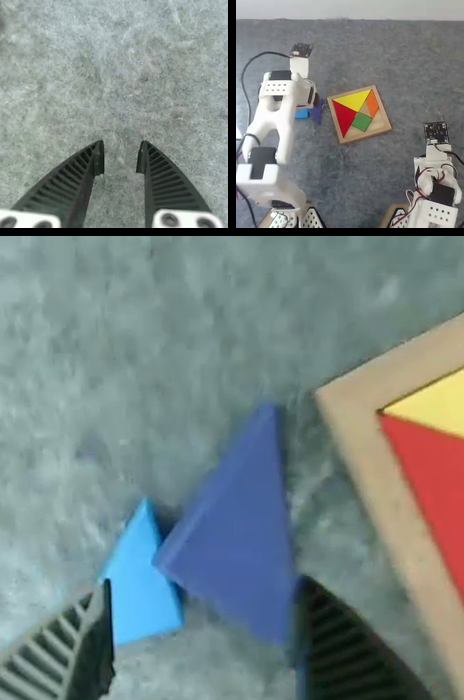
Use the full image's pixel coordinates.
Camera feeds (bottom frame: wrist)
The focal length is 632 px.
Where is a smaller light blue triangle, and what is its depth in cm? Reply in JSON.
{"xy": [144, 583], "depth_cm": 15.4}
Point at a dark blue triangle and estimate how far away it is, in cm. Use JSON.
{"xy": [233, 536], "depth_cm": 14.7}
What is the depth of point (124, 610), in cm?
15.6
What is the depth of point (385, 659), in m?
0.100
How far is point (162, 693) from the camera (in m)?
0.169
